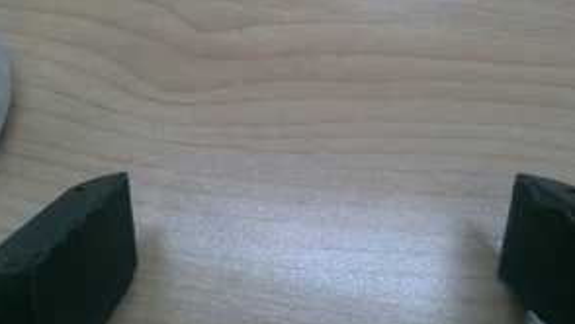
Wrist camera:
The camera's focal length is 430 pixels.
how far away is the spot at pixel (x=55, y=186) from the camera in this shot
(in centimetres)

Its depth is about 11.3 centimetres.

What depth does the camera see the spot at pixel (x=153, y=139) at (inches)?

Close to 4.7 inches.

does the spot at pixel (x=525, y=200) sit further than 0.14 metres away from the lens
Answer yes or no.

No

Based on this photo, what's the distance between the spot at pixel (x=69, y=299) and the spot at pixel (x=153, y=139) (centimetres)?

My estimate is 6.3 centimetres.

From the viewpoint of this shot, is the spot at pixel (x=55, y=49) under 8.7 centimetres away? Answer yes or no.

No

